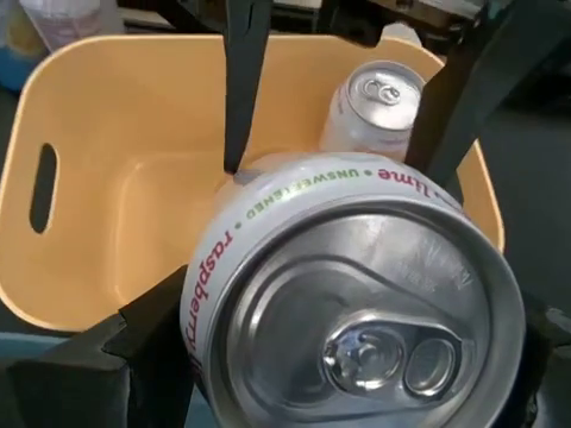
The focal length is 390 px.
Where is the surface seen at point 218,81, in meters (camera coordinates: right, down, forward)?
(-0.051, -0.101, 0.292)

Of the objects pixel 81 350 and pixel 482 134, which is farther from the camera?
pixel 482 134

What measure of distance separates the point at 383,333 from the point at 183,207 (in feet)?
0.96

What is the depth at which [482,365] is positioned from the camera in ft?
0.24

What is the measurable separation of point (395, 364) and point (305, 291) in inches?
0.83

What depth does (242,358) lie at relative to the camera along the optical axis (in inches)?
2.74

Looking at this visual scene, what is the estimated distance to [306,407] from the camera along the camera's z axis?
0.233 ft

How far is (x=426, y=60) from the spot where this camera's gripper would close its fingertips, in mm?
224

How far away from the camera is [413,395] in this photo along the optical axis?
7.1 centimetres

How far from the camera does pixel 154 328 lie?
0.225 ft

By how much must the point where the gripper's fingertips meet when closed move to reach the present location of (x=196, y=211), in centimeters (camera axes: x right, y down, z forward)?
(-8.7, -2.2, 23.1)

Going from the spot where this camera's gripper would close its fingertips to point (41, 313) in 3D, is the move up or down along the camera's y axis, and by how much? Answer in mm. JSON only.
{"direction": "down", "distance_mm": 32}

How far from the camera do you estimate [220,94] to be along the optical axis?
0.30 m

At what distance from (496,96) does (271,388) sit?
0.12 meters

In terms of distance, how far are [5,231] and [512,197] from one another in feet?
1.37

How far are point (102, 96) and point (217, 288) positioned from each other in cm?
26.3

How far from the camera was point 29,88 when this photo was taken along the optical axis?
235mm

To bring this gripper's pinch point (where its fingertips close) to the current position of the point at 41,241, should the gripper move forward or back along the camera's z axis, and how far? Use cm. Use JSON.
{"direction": "forward", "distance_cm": 12.1}

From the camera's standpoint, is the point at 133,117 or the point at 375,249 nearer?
the point at 375,249

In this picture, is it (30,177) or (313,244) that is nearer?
(313,244)

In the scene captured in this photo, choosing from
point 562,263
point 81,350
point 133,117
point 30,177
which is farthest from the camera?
point 562,263

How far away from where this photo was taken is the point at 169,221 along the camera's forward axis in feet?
1.10

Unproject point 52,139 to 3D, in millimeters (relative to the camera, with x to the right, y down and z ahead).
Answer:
(-157, -50, 255)

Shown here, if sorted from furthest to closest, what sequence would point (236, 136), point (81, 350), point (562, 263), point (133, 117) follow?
1. point (562, 263)
2. point (133, 117)
3. point (236, 136)
4. point (81, 350)

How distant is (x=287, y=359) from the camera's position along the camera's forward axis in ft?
0.23

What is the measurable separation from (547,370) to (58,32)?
35.3 centimetres

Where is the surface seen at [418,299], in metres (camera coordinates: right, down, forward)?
(0.024, 0.015, 0.070)
